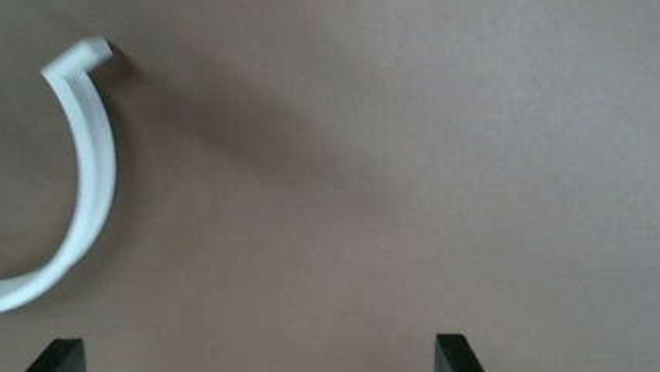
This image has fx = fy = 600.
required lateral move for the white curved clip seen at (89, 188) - left
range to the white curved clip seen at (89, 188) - 28 cm
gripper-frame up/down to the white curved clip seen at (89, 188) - up by 2 cm
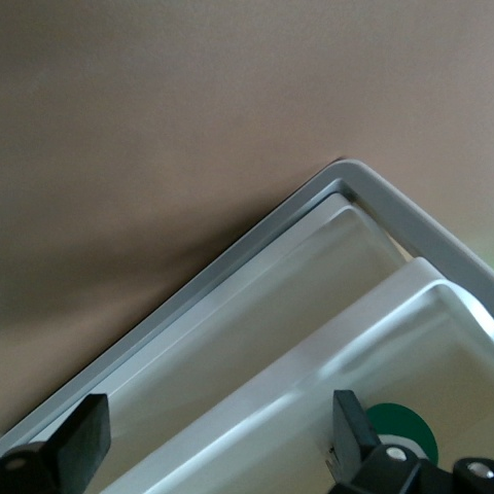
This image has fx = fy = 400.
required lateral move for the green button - right
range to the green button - 19 cm
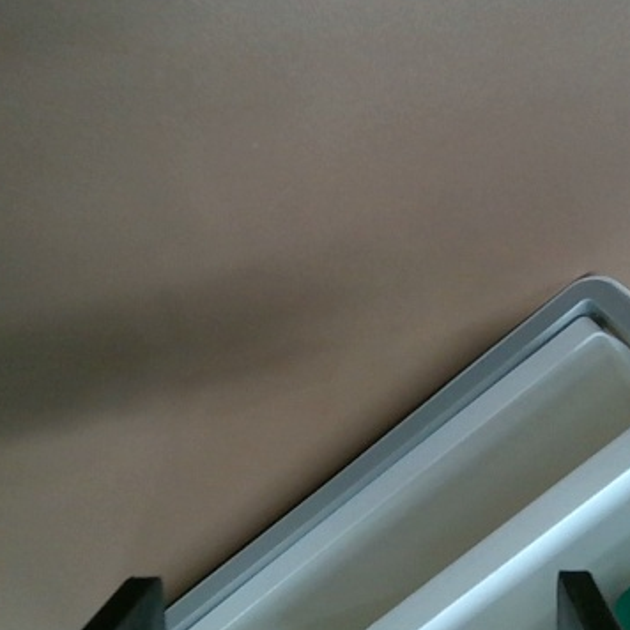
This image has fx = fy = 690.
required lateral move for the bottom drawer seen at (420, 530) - right
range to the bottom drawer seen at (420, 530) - 28 cm
